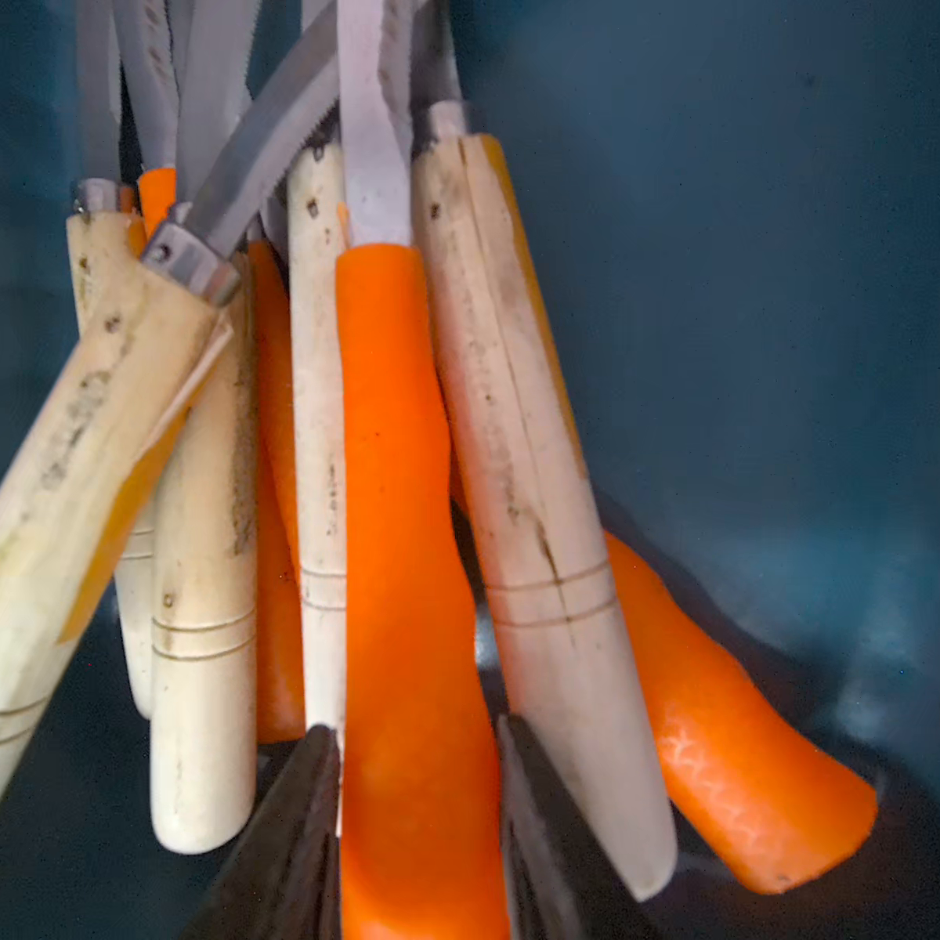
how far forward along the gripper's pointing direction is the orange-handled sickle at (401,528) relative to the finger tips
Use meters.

Roughly 0.01 m ahead of the tips.

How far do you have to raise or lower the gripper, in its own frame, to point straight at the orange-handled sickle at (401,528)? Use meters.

You'd move 0.04 m up.

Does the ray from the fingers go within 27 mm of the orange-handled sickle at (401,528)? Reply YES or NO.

NO

